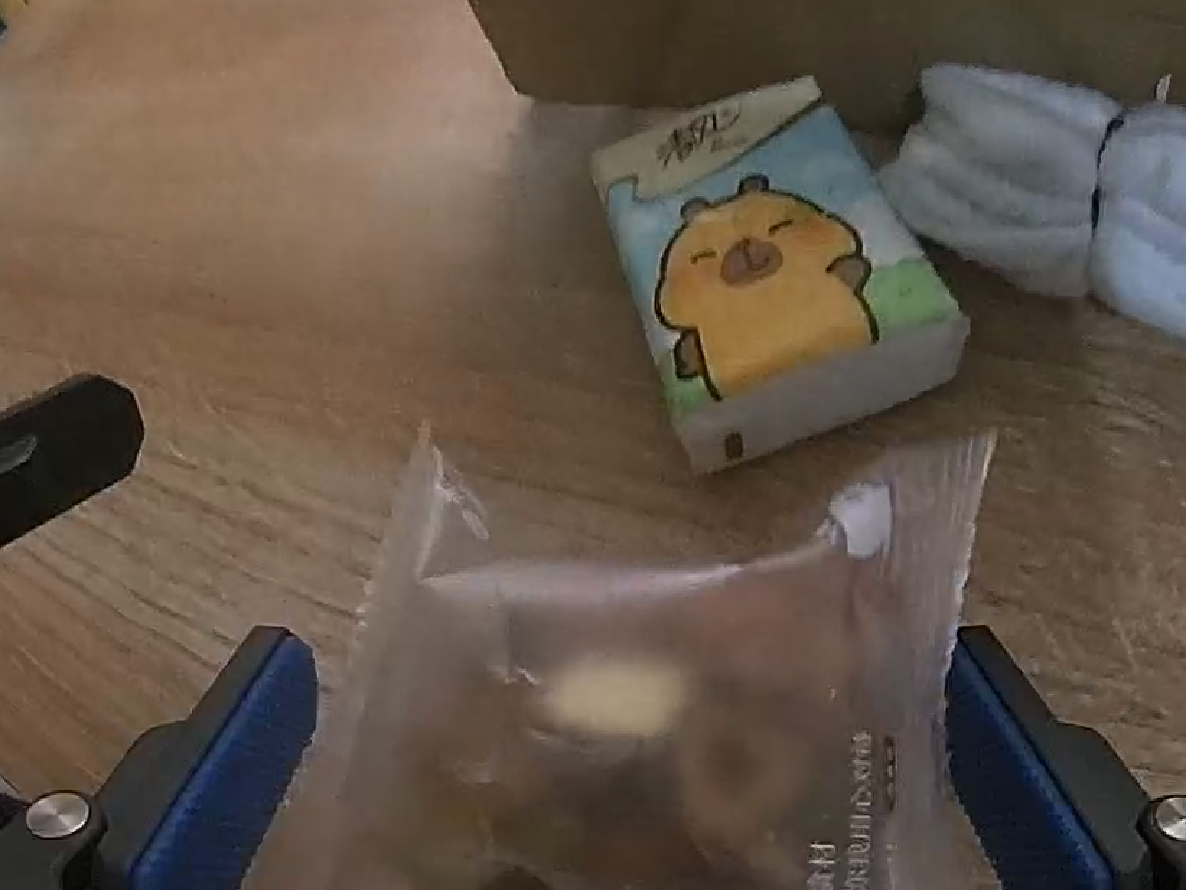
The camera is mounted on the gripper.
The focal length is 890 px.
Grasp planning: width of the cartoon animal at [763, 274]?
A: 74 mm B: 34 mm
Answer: B
